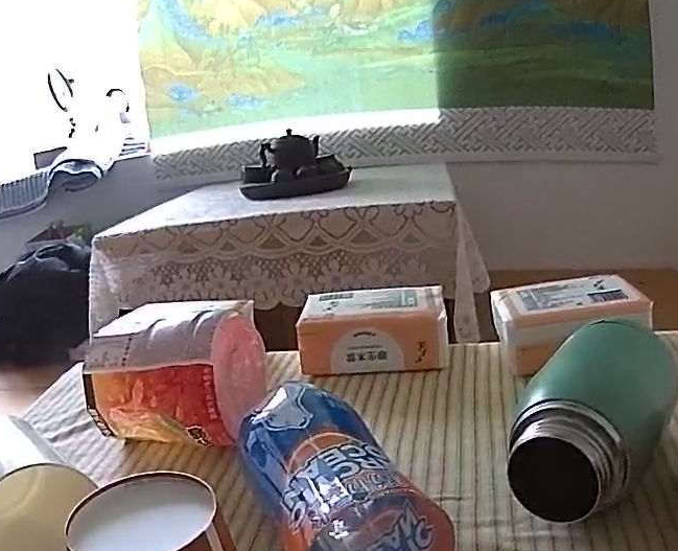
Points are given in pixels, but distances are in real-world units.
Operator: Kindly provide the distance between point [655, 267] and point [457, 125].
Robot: Approximately 0.73 m
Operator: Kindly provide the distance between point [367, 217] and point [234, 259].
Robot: Approximately 0.26 m
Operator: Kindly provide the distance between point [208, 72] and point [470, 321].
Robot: Approximately 1.13 m
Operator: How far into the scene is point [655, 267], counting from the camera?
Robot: Approximately 1.80 m
